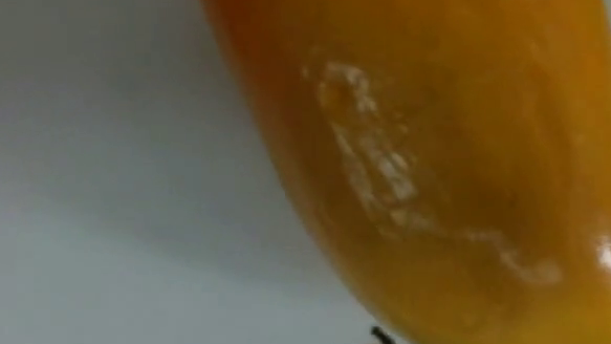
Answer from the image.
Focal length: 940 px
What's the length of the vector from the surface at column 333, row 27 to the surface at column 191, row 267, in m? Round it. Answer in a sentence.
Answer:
The actual distance between the surface at column 333, row 27 and the surface at column 191, row 267 is close to 0.08 m.
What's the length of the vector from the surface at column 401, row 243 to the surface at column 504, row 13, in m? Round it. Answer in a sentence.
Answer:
The actual distance between the surface at column 401, row 243 and the surface at column 504, row 13 is close to 0.04 m.
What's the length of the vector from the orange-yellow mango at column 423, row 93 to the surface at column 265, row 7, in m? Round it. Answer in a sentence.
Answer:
The actual distance between the orange-yellow mango at column 423, row 93 and the surface at column 265, row 7 is close to 0.03 m.
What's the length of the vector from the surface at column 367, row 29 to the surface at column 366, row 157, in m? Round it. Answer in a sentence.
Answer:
The actual distance between the surface at column 367, row 29 and the surface at column 366, row 157 is close to 0.02 m.
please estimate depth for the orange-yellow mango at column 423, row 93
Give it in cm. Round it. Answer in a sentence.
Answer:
Looking through the camera, the orange-yellow mango at column 423, row 93 is about 14 cm away.
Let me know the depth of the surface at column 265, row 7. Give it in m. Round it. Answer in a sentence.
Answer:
In this image, the depth of the surface at column 265, row 7 is roughly 0.14 m.
